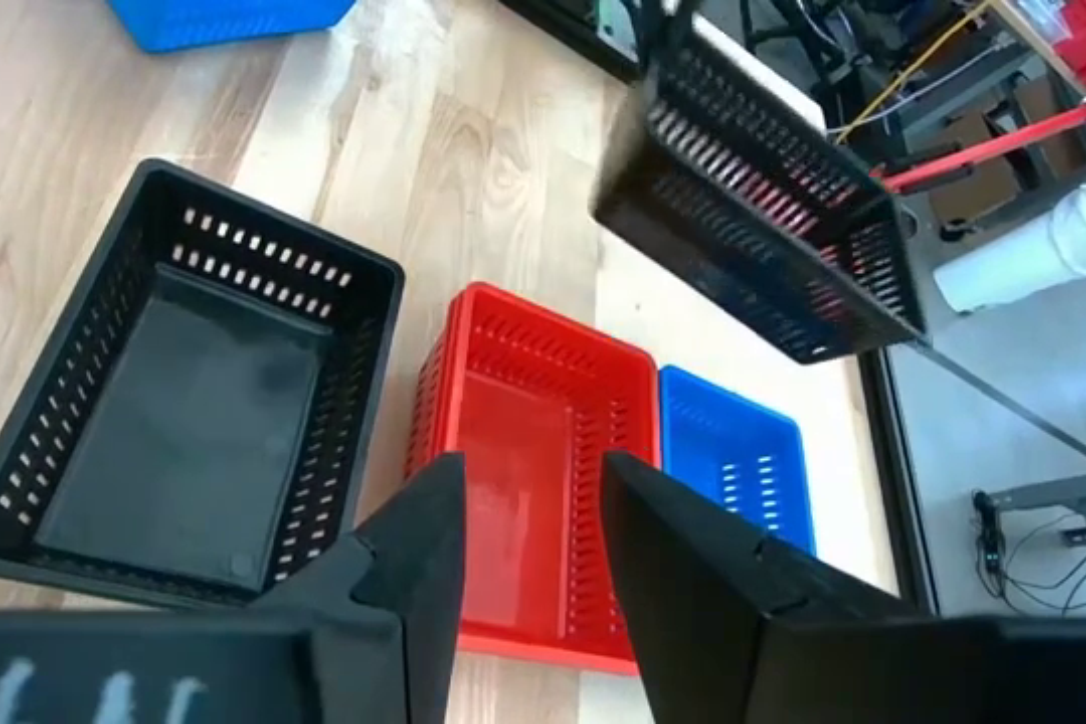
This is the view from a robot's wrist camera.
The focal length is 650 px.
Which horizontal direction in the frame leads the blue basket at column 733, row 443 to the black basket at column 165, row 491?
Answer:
left
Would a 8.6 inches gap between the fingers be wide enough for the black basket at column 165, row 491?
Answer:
yes
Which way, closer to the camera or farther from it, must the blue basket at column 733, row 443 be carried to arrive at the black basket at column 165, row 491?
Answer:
closer
